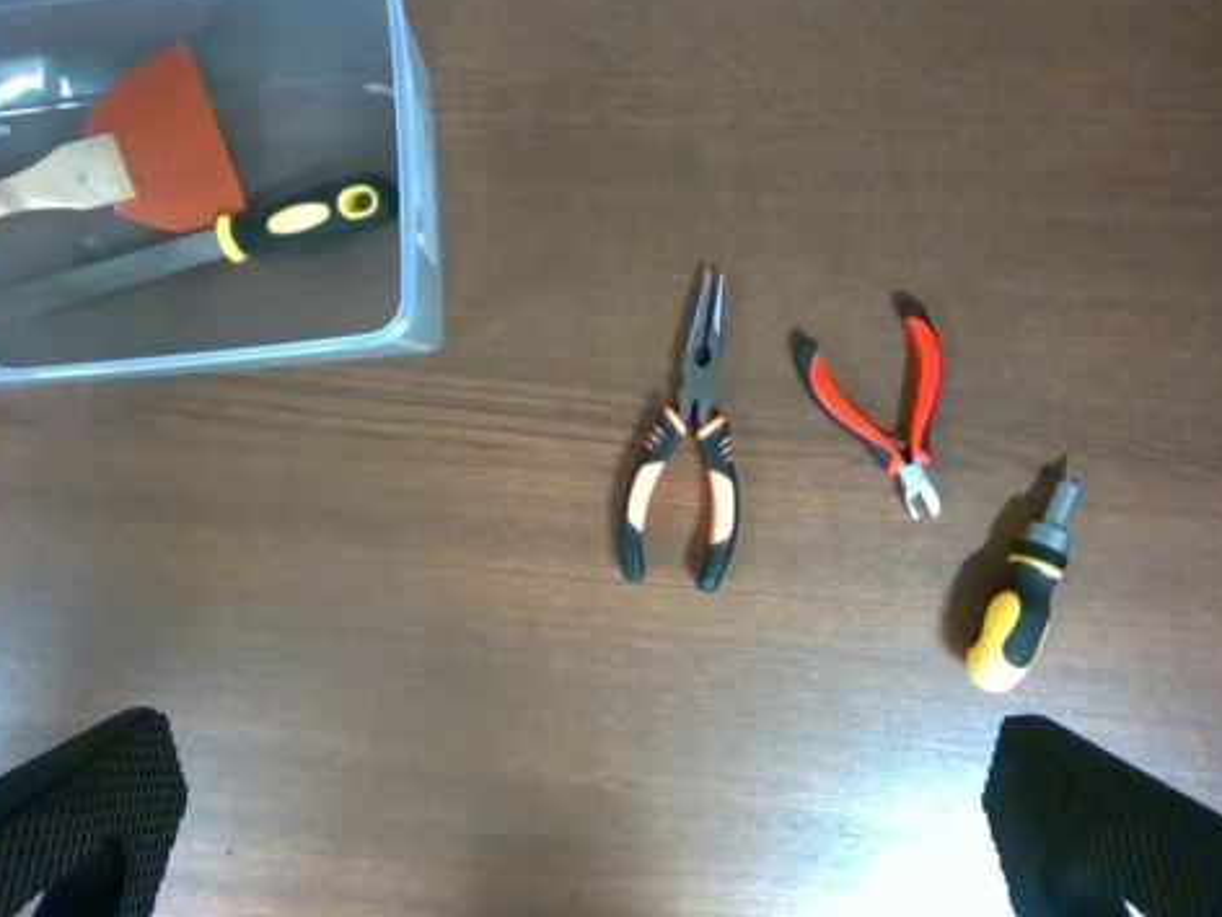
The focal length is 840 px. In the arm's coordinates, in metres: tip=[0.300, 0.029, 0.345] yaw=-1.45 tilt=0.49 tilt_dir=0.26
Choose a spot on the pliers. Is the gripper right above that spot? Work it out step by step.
Pliers: at (697, 415)
Going straight down, the gripper lands at: (635, 551)
Error right in the picture ≈ 0.033 m
Error up in the picture ≈ 0.071 m
Picture right, in the arm's axes = (cos(yaw), sin(yaw)) = (cos(-1.45), sin(-1.45)) = (0.121, -0.993)
Picture up, in the arm's axes = (-sin(yaw), cos(yaw)) = (0.993, 0.121)
Move = error right * picture right + error up * picture up = 0.033 * (0.121, -0.993) + 0.071 * (0.993, 0.121) = (0.074, -0.024) m
Target = tip + move = (0.300, 0.029) + (0.074, -0.024) = (0.374, 0.005) m
Length of the move = sqrt(0.074^2 + (-0.024)^2) = 0.078 m
Lined up (within 0.02 m)? 0.078 >= 0.02, so no
